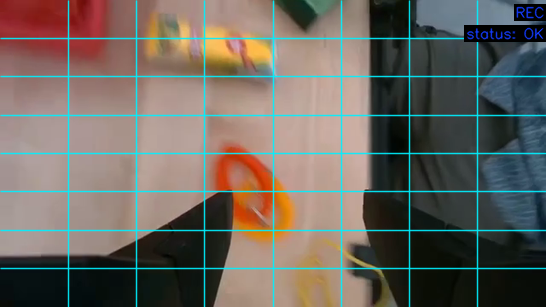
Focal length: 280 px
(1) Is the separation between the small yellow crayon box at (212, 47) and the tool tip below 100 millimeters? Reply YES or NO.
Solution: NO
